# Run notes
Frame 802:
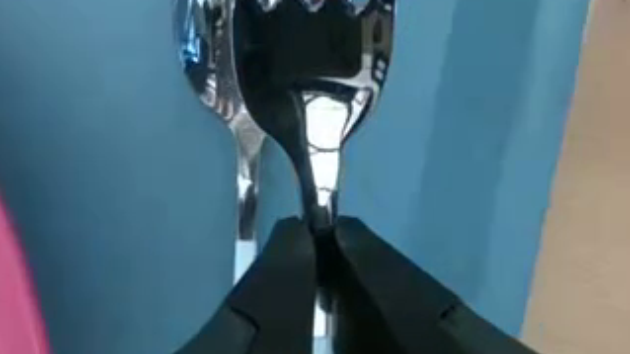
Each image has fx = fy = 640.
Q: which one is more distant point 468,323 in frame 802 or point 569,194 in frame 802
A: It's point 569,194 in frame 802.
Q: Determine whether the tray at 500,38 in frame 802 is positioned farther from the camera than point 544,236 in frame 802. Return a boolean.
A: False
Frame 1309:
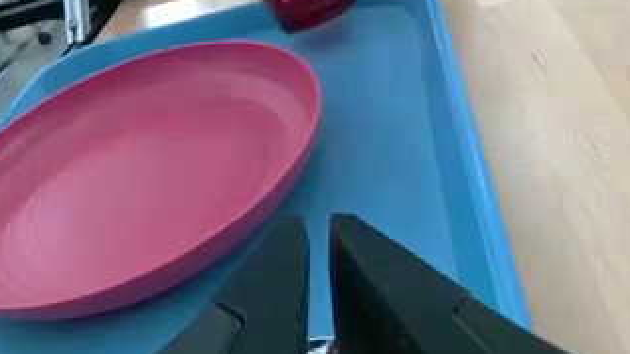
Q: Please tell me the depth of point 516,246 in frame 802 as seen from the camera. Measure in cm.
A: 14.7 cm or so.
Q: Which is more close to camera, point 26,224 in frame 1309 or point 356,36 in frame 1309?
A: It's point 26,224 in frame 1309.
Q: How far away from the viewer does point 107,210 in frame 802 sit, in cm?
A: Approximately 14.8 cm.
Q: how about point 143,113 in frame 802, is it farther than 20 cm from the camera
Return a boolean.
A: False
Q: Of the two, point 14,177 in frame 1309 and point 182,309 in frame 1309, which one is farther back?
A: My answer is point 14,177 in frame 1309.
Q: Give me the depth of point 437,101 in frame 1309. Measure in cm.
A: About 37.5 cm.
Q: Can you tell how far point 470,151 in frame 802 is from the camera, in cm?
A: I'd estimate 14.4 cm.
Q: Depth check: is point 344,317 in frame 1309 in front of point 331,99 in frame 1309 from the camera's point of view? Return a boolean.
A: True
